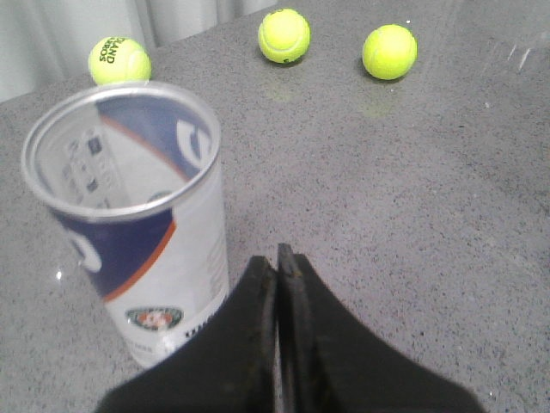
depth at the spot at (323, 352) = 70 millimeters
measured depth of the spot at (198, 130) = 196 millimeters
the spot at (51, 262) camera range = 375 millimeters
